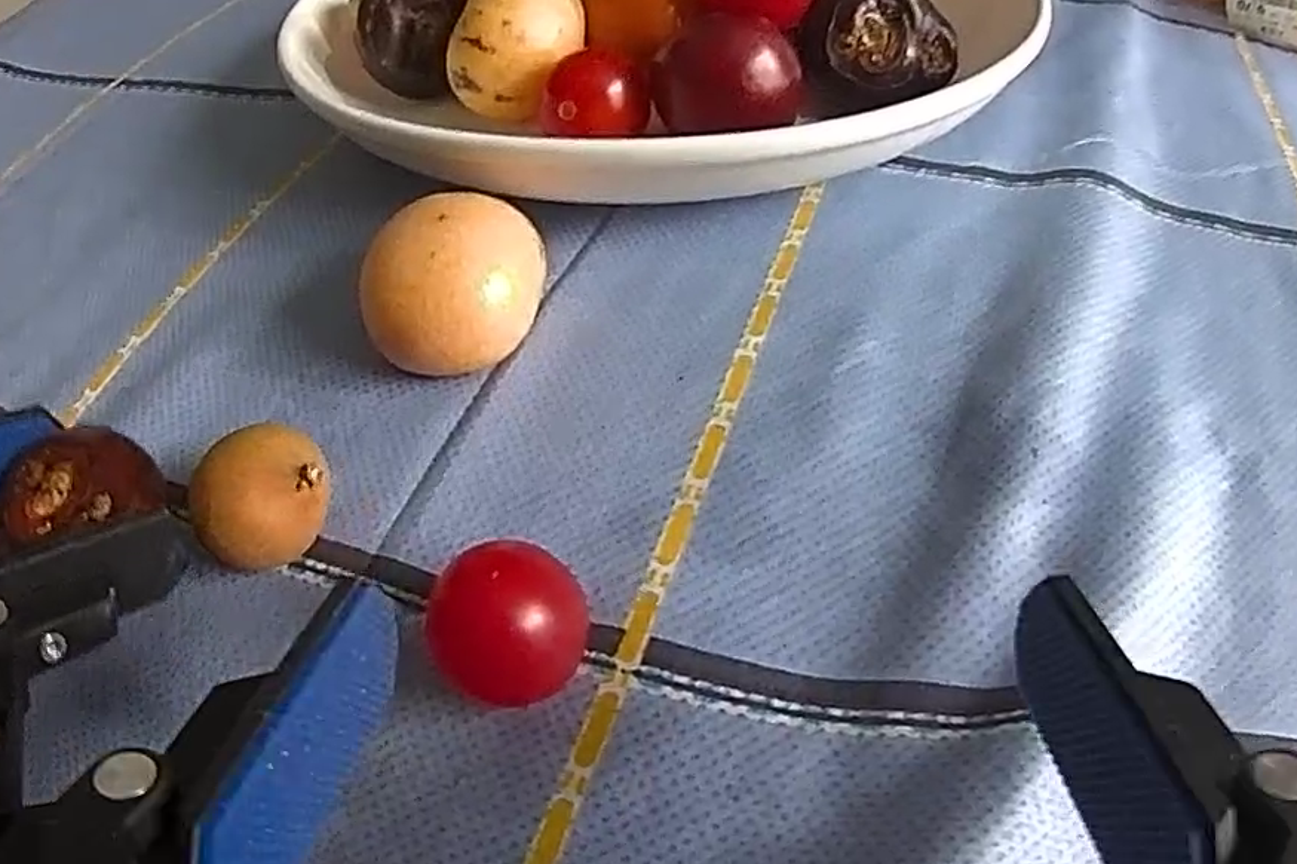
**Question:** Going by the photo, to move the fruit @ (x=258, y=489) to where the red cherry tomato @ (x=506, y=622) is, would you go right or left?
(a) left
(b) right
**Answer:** (b) right

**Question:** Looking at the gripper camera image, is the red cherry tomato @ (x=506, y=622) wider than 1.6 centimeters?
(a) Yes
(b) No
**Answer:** (a) Yes

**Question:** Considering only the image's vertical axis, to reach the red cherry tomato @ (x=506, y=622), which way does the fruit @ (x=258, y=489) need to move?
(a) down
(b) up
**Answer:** (a) down

